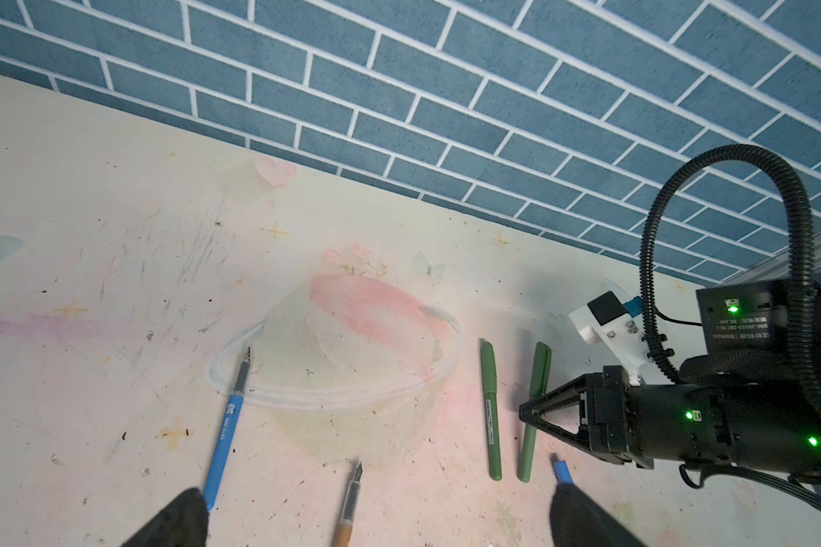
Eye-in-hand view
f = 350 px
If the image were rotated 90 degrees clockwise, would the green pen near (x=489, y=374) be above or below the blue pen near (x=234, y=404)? below
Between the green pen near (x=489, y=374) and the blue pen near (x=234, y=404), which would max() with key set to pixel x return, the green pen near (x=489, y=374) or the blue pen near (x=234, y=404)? the green pen
